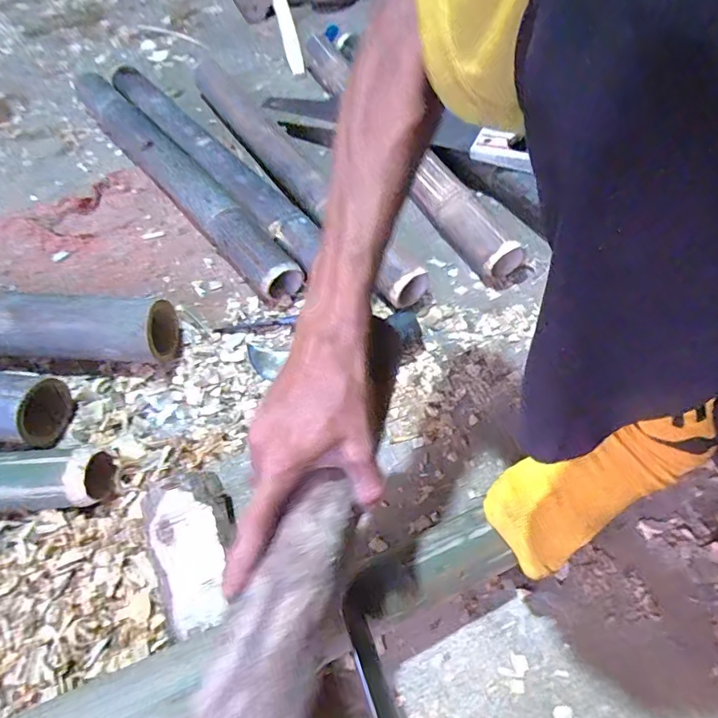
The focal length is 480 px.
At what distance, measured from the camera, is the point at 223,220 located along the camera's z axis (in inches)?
24.58

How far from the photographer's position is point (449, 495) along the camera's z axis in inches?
19.41

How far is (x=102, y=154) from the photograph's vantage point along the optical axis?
2.708 feet

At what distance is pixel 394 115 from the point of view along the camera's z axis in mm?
285

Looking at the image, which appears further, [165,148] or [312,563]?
[165,148]

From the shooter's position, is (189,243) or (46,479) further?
(189,243)

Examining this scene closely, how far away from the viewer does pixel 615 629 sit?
424 millimetres

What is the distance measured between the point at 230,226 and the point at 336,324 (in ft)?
1.334

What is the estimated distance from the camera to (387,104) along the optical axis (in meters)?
0.285

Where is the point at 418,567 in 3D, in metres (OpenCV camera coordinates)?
(0.048, 0.168, 0.385)

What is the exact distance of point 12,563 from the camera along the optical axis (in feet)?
1.413

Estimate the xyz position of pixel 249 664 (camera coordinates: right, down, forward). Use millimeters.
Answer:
(-60, 166, 259)

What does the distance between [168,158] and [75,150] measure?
0.256 metres

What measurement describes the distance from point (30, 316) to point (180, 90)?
59.0 cm

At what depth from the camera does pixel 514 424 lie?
53.0 cm

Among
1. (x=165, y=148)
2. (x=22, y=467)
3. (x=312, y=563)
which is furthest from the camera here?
(x=165, y=148)

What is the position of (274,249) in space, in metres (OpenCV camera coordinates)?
(-0.108, -0.140, 0.607)

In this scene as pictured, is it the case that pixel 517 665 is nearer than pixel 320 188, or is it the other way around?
pixel 517 665

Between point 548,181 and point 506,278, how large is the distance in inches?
17.43

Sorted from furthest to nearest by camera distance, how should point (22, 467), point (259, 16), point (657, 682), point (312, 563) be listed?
point (259, 16) → point (22, 467) → point (657, 682) → point (312, 563)

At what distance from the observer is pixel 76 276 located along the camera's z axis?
0.648 meters

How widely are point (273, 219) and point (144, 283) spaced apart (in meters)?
0.195

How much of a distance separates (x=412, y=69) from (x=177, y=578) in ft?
1.381
